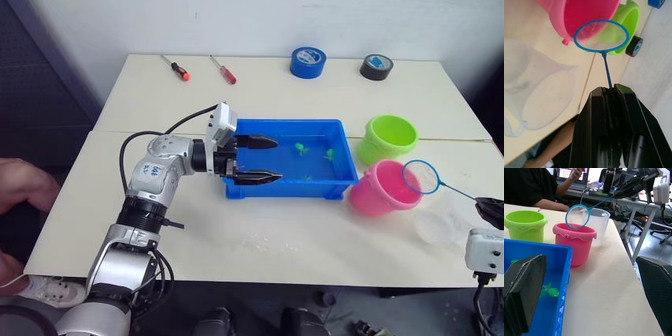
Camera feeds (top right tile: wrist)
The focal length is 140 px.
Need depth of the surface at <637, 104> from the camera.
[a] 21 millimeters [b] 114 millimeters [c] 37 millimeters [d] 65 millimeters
[d]

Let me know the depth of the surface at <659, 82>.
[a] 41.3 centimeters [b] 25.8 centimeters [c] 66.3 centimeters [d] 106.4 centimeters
[c]

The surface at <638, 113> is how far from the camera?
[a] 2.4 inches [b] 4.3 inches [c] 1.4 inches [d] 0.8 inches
[a]

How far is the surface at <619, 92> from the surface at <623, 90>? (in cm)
0.4 centimeters

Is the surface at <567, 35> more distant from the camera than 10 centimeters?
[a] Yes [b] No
[a]

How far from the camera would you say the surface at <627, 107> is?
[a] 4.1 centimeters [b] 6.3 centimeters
[b]

